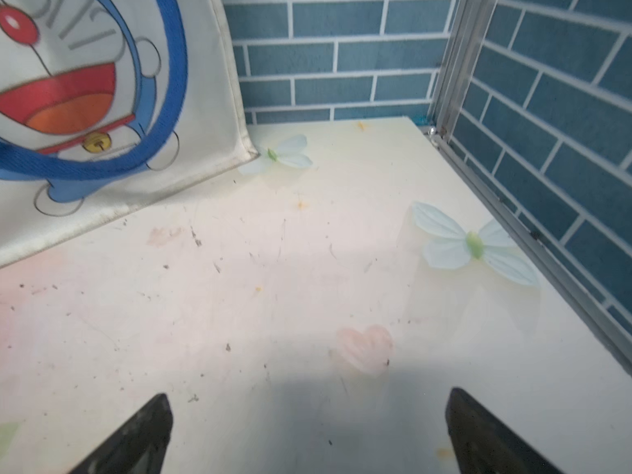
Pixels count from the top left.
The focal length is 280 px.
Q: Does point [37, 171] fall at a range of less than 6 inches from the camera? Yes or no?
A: no
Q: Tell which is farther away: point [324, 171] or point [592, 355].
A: point [324, 171]
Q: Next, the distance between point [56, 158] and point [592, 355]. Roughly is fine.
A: about 16 inches
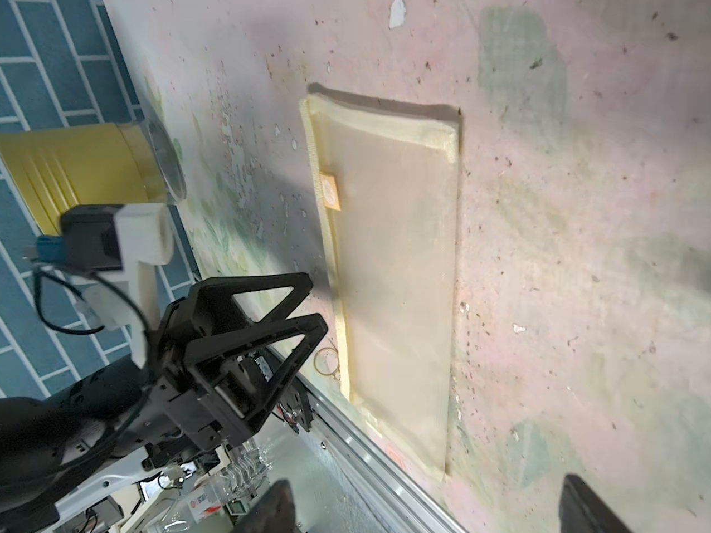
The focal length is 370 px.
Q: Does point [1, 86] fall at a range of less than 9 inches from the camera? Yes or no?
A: no
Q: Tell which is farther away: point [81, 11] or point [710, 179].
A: point [81, 11]
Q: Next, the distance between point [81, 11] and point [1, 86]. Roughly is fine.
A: about 5 inches
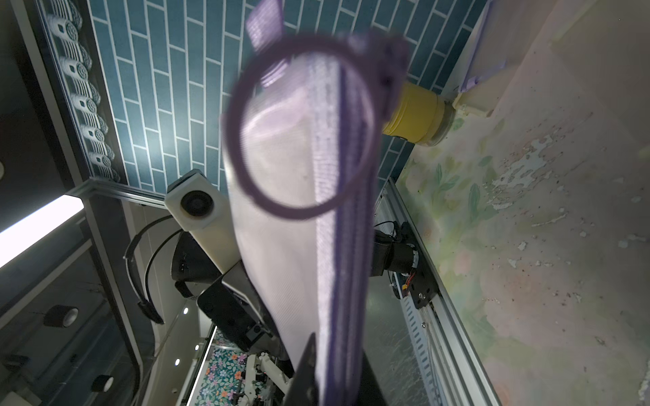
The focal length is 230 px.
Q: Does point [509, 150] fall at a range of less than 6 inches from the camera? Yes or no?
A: no
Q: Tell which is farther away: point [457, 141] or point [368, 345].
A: point [368, 345]
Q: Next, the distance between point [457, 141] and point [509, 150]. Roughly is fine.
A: about 5 inches
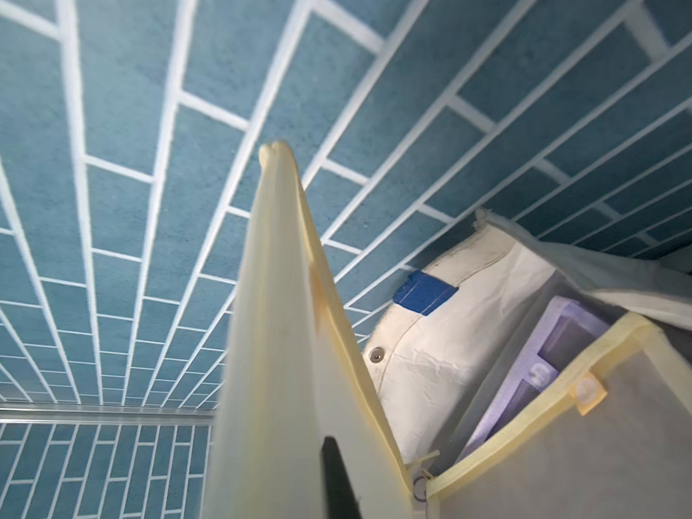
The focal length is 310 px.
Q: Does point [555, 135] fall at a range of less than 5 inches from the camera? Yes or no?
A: no
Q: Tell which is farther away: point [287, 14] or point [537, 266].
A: point [537, 266]
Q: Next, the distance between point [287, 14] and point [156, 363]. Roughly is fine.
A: about 19 inches
